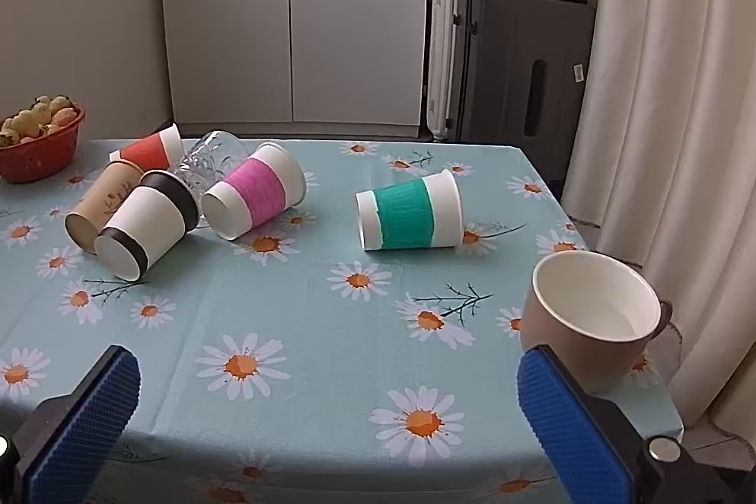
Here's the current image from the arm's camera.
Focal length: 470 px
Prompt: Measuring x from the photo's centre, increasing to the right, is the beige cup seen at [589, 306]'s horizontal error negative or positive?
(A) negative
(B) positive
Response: (B)

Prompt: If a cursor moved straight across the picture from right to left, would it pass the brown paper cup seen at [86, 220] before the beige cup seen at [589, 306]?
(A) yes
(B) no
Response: (B)

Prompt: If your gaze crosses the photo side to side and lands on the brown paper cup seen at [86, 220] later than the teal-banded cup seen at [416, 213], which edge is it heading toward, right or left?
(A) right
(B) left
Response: (B)

